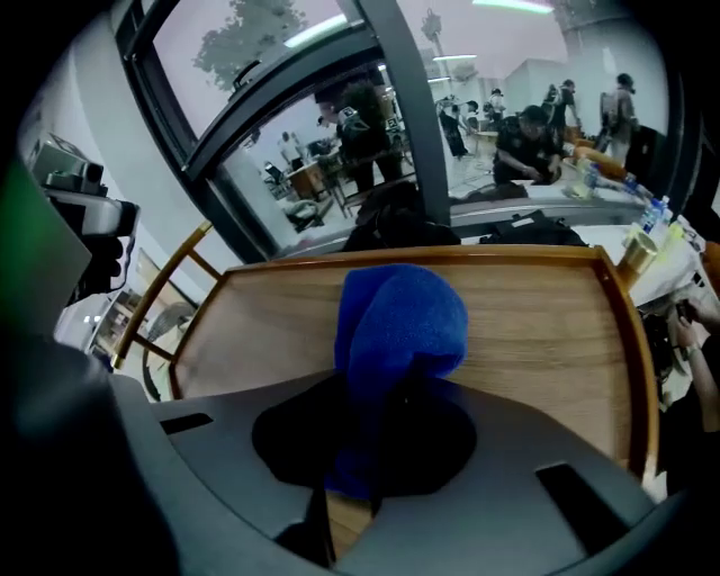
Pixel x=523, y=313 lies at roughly 0.09 m from the camera.
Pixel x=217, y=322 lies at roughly 0.26 m from the camera.
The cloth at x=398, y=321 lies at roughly 0.08 m from the camera.
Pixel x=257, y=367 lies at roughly 0.16 m from the camera.
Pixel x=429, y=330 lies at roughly 0.08 m from the camera.
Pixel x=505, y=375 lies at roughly 0.08 m from the camera.
